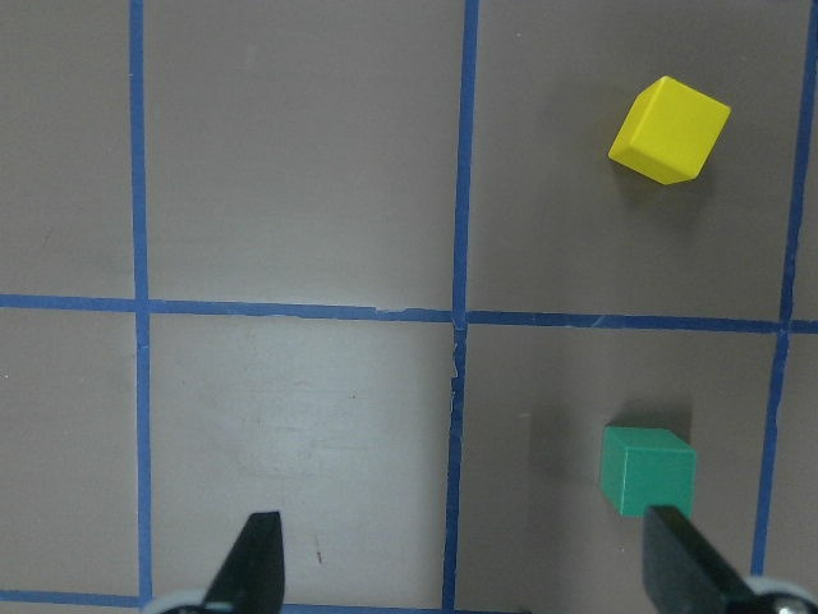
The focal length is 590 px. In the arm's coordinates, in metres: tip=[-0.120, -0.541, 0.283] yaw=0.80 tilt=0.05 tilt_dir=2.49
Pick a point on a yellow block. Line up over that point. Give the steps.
Yellow block: pixel (667, 129)
Where the gripper would land: (434, 362)
Offset right in the image ≈ 0.151 m
Offset up in the image ≈ 0.156 m
Image right, in the arm's axes = (cos(yaw), sin(yaw)) = (cos(0.80), sin(0.80)) = (0.697, 0.717)
Image up, in the arm's axes = (-sin(yaw), cos(yaw)) = (-0.717, 0.697)
Move = offset right * image right + offset up * image up = 0.151 * (0.697, 0.717) + 0.156 * (-0.717, 0.697) = (-0.007, 0.217) m
New position = tip + move = (-0.120, -0.541) + (-0.007, 0.217) = (-0.127, -0.324) m
Length of the move = sqrt((-0.007)^2 + 0.217^2) = 0.217 m
Lined up before the move (within 0.02 m)? 0.217 >= 0.02, so no
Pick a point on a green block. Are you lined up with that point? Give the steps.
Green block: pixel (648, 470)
Where the gripper would land: (434, 362)
Offset right in the image ≈ 0.143 m
Offset up in the image ≈ -0.069 m
Image right, in the arm's axes = (cos(yaw), sin(yaw)) = (cos(0.80), sin(0.80)) = (0.697, 0.717)
Image up, in the arm's axes = (-sin(yaw), cos(yaw)) = (-0.717, 0.697)
Move = offset right * image right + offset up * image up = 0.143 * (0.697, 0.717) + (-0.069) * (-0.717, 0.697) = (0.149, 0.054) m
New position = tip + move = (-0.120, -0.541) + (0.149, 0.054) = (0.029, -0.487) m
Length of the move = sqrt(0.149^2 + 0.054^2) = 0.158 m
Lined up (within 0.02 m)? 0.158 >= 0.02, so no
